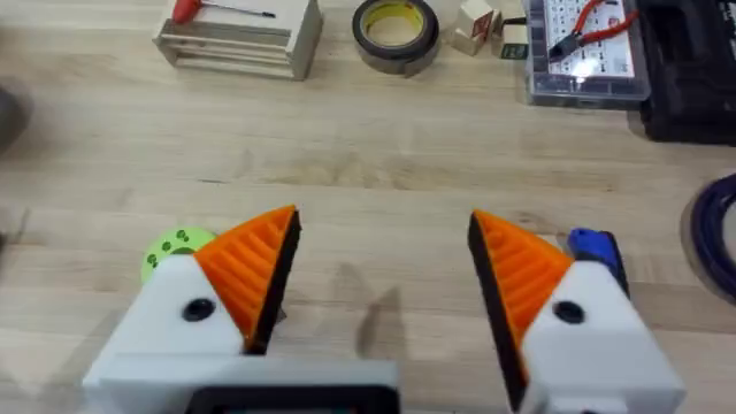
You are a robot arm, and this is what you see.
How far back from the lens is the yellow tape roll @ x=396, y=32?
0.565 metres.
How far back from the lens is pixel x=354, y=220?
0.472 metres.
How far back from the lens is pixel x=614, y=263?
0.403 metres.
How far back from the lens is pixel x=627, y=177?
0.473 metres.
